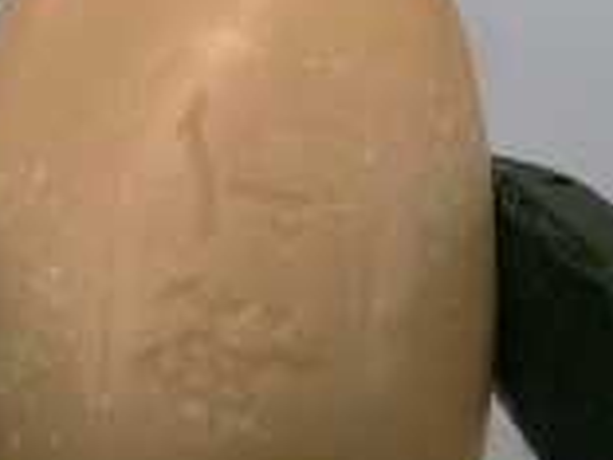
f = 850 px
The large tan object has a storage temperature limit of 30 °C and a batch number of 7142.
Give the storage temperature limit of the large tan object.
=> 30 °C
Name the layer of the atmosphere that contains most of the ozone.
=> The stratosphere
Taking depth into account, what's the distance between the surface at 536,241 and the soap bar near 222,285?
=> ~35 mm.
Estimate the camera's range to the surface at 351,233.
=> ~85 mm.
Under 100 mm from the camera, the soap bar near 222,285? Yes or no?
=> Yes.
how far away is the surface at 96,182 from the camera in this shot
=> ~82 mm.
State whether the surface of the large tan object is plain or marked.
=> Marked with indented shapes
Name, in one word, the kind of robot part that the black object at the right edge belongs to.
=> Gripper
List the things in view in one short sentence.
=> A smooth tan object with markings pressed into it, and a black gripper finger against a grey background.
